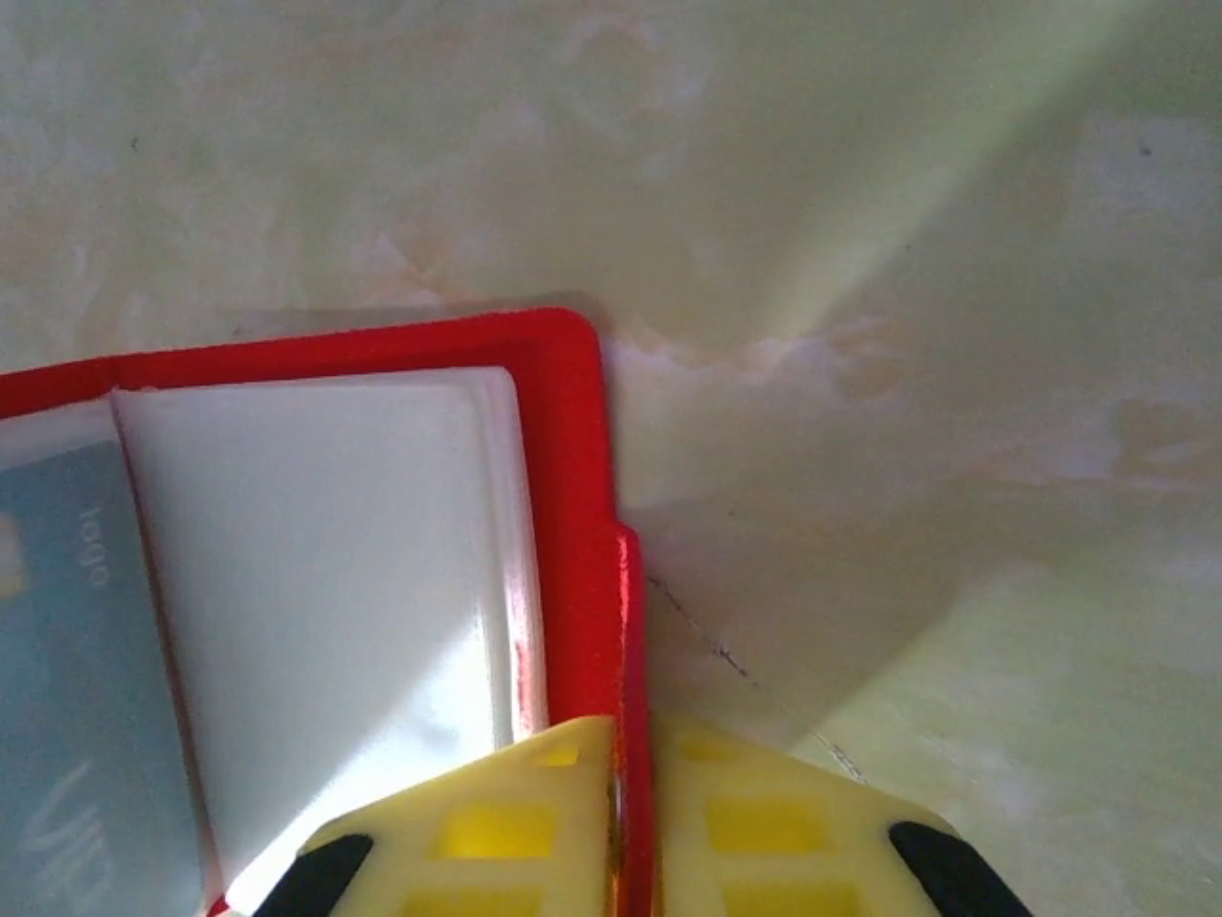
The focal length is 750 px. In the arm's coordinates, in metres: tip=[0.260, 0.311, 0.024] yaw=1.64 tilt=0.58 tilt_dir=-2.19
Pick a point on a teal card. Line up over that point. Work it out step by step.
Teal card: pixel (69, 728)
Spot straight below the gripper: (667, 716)
Offset right in the picture ≈ -0.088 m
Offset up in the picture ≈ -0.005 m
Picture right, in the arm's axes = (cos(yaw), sin(yaw)) = (cos(1.64), sin(1.64)) = (-0.069, 0.998)
Picture up, in the arm's axes = (-sin(yaw), cos(yaw)) = (-0.998, -0.069)
Move = offset right × picture right + offset up × picture up = -0.088 × (-0.069, 0.998) + (-0.005) × (-0.998, -0.069) = (0.011, -0.087) m
New position = tip + move = (0.260, 0.311) + (0.011, -0.087) = (0.271, 0.224) m
Distance to move = √(0.011² + (-0.087)²) = 0.088 m
Lined up before moving (within 0.02 m)? 0.088 ≥ 0.02, so no
